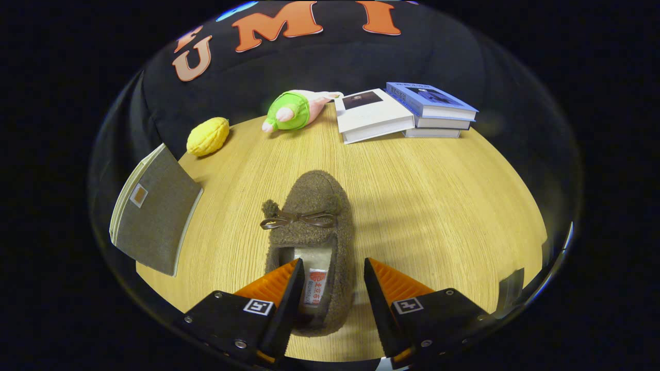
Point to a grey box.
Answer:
(154, 219)

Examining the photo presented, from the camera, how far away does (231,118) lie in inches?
24.67

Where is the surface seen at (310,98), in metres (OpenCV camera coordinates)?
(-0.058, -0.260, 0.350)

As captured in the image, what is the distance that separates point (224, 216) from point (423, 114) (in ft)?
1.502

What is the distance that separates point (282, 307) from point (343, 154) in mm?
313

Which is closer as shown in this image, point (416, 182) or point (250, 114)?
point (416, 182)

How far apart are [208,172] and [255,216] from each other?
0.285 m

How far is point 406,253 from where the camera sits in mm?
186

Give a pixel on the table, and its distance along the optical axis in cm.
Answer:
[438, 206], 22.2 cm

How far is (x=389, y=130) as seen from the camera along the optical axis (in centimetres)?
32.5

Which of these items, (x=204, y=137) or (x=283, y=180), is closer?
(x=283, y=180)

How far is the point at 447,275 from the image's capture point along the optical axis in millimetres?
152

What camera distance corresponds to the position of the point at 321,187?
202 millimetres

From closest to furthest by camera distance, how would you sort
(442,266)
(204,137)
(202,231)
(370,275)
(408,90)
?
(370,275) < (442,266) < (202,231) < (408,90) < (204,137)

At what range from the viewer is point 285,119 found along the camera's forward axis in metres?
0.341

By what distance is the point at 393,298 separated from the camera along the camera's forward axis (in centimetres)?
7.9

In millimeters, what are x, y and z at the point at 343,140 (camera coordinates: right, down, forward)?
(20, -130, 354)

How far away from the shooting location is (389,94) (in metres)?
0.416

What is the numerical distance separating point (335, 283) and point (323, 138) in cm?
35.1
